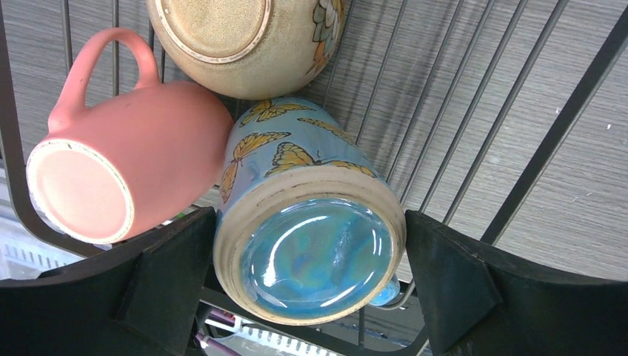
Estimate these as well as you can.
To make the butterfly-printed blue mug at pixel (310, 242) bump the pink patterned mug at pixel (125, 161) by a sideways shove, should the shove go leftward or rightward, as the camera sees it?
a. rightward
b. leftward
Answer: b. leftward
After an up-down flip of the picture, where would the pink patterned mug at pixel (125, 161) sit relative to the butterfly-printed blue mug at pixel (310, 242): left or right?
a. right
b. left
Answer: b. left
